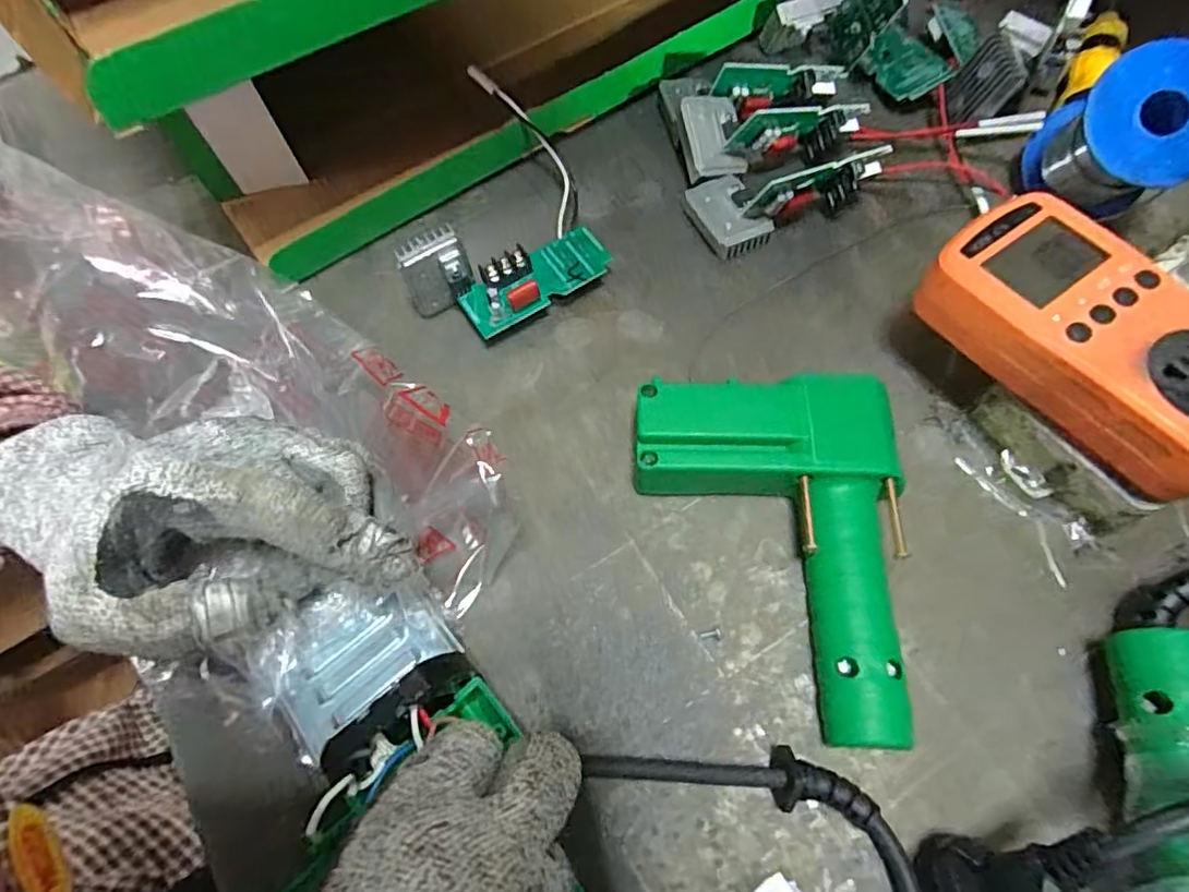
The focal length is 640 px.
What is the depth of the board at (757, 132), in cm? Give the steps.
Endpoints: (680, 110), (870, 110)
Actual span ≈ 10.7 cm
Apparent span = 870 - 680 = 190 px
Distance from the camera = focal length · actual span / apparent span = 640 · 10.7 / 190 = 36.0 cm
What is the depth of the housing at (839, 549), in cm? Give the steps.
Endpoints: (827, 375), (827, 745)
Actual span ≈ 15.3 cm
Apparent span = 745 - 375 = 370 px
Distance from the camera = focal length · actual span / apparent span = 640 · 15.3 / 370 = 26.5 cm
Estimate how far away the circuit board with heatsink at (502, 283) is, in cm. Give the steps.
Endpoints: (397, 266), (610, 264)
Actual span ≈ 10.7 cm
Apparent span = √((610 - 397)² + (266 - 264)²) = 213 px
Distance from the camera = focal length · actual span / apparent span = 640 · 10.7 / 213 = 32.2 cm
